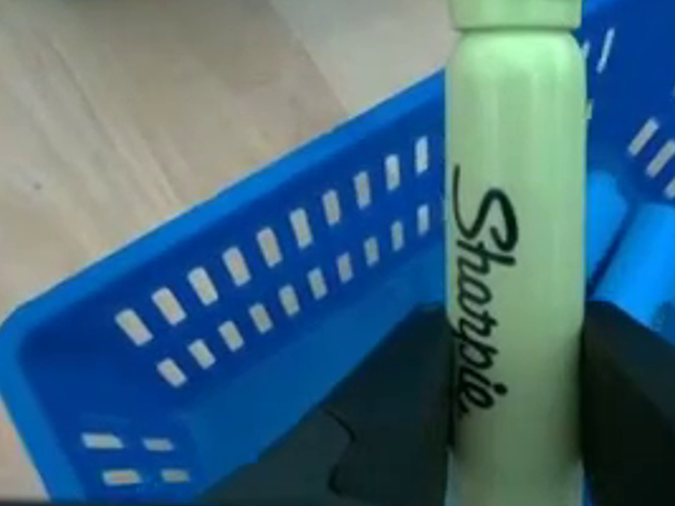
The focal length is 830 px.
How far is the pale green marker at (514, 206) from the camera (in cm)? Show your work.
Physical size ≈ 1.7 cm
Edge pixels: (446, 206), (585, 206)
Size in the image = 585 - 446 = 139 px
Depth = focal length × physical size / size in the image = 830 × 1.7 / 139 = 10.2 cm
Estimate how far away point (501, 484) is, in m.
0.099
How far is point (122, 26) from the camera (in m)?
0.218
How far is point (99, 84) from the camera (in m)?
0.211
